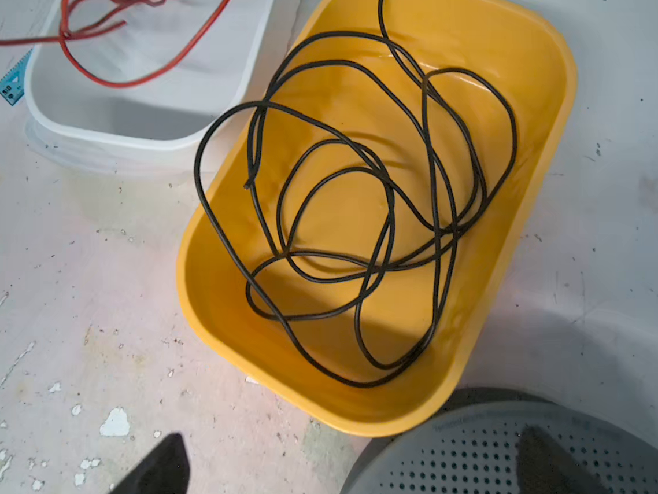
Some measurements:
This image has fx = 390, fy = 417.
Question: Seen in the photo, is the yellow tub at (457, 26) positioned left or right of the smooth white plastic tub at (114, 113)?
Answer: right

Question: Within the camera frame, is the yellow tub at (457, 26) situated up or down from the smooth white plastic tub at (114, 113)?
Answer: up

Question: If the gripper travels 20 in the way it's pointing, do its fingertips pass the point level with the yellow tub at (457, 26)?
Answer: yes

